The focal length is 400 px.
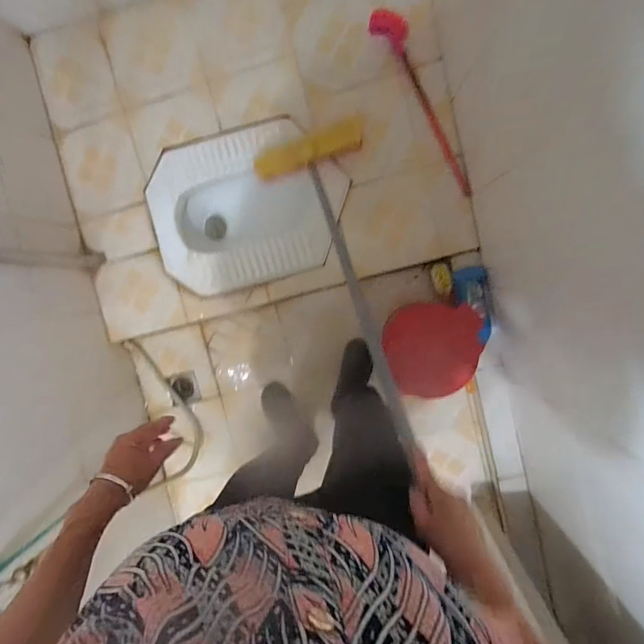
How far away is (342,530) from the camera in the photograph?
0.900ft

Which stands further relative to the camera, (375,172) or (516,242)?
(375,172)

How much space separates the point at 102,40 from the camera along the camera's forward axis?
1.238m

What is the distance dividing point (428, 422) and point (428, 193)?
0.681 meters

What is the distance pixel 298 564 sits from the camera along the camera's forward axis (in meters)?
0.234

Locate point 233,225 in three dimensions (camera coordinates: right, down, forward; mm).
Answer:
(-298, -325, 1349)

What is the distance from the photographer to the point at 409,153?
42.71 inches

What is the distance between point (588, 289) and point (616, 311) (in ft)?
0.235

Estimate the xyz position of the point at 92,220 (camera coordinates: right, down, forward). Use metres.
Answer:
(-0.710, -0.315, 1.237)

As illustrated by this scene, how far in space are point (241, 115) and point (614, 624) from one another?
1.538m

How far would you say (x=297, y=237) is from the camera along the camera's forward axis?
3.792ft

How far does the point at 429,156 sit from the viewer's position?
1080mm

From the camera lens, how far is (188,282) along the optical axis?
1203 millimetres

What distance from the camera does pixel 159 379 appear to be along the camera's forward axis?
1318mm

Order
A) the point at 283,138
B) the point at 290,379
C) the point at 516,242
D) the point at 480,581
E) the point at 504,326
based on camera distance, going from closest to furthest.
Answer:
the point at 480,581, the point at 516,242, the point at 504,326, the point at 283,138, the point at 290,379

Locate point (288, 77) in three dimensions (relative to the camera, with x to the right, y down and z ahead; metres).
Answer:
(-0.097, -0.714, 1.163)

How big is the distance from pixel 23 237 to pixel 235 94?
702 mm

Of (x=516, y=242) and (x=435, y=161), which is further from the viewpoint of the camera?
(x=435, y=161)

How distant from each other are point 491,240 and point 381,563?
940 millimetres

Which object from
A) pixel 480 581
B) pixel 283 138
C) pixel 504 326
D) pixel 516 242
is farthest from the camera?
pixel 283 138

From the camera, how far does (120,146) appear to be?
4.035 ft

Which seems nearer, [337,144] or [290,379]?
[337,144]

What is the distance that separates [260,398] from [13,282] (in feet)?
2.414
